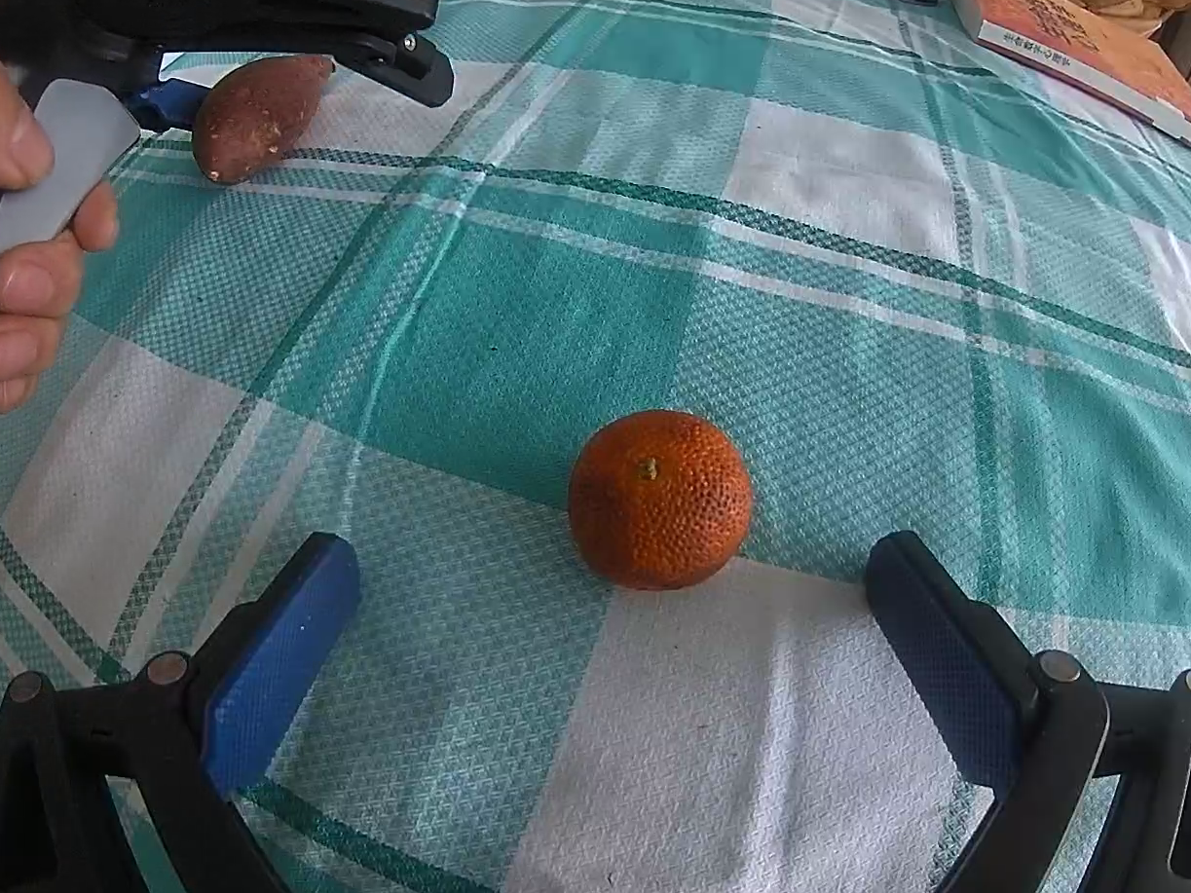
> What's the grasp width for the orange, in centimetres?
3.1 centimetres
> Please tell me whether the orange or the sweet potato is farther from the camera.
the sweet potato
